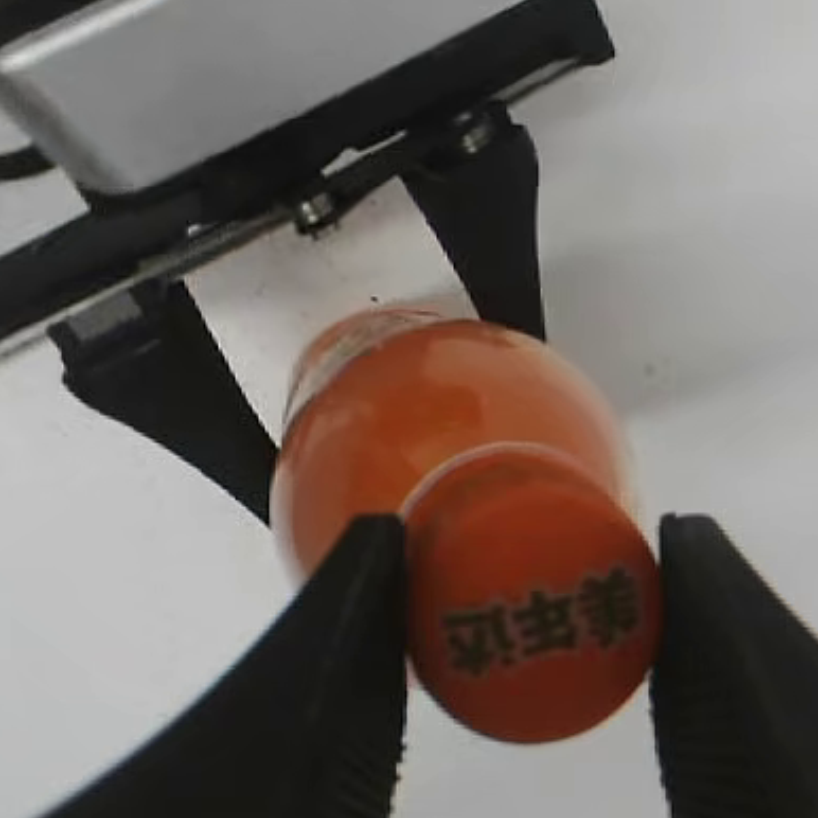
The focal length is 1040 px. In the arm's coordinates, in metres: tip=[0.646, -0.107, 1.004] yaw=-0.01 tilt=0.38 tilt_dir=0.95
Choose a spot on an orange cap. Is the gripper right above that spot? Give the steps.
Orange cap: pixel (530, 624)
Where the gripper would land: (535, 602)
Offset right in the image: about -0.002 m
Offset up in the image: about 0.000 m
Image right, in the arm's axes = (cos(yaw), sin(yaw)) = (cos(-0.01), sin(-0.01)) = (1.000, -0.010)
Image up, in the arm's axes = (-sin(yaw), cos(yaw)) = (0.010, 1.000)
Move = offset right * image right + offset up * image up = -0.002 * (1.000, -0.010) + 0.000 * (0.010, 1.000) = (-0.002, 0.000) m
New position = tip + move = (0.646, -0.107) + (-0.002, 0.000) = (0.644, -0.107) m
Distance to move = sqrt((-0.002)^2 + 0.000^2) = 0.002 m
Lined up (within 0.02 m)? 0.002 < 0.02, so yes
